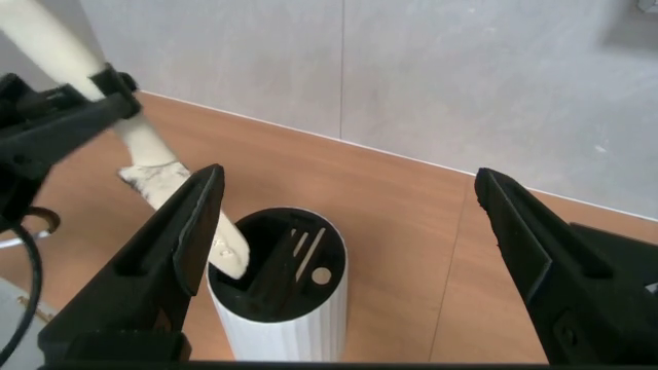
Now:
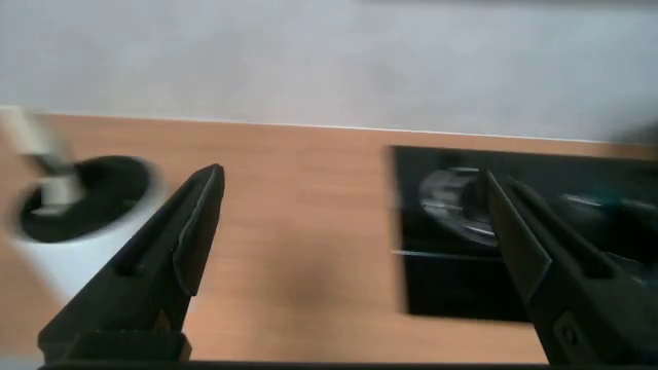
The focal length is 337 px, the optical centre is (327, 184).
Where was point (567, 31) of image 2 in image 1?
out of view
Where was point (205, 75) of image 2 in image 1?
[385, 110]
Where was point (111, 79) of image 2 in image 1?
[290, 98]
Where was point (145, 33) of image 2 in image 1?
[336, 60]
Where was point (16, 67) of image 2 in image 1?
[213, 75]
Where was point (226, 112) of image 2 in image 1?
[395, 149]
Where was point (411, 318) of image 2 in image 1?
out of view
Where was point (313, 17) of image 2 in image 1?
[541, 69]
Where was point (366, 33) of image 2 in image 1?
[611, 96]
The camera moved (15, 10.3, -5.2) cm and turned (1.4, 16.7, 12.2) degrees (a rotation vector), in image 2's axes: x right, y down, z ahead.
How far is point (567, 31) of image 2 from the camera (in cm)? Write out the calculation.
In image 1: out of view, so can't triangulate
Depth ≈ 61.4 cm
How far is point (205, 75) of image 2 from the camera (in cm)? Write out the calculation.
In image 1: (385, 110)
Lens distortion: small
With the camera's turn undone = (385, 110) rotated by (-1.4, -16.7, -12.2) degrees = (271, 119)
Parallax in x = 271 − 205 = 66 px
Pixels from centre = 271 − 327 = -56 px
Depth = (focal length × move right − pixels from centre × move ahead) / parallax = (337 × 15 − (-56) × (-5.2)) / 66 = (5055 − 291.2) / 66 = 4763.8 / 66 = 72.2 cm
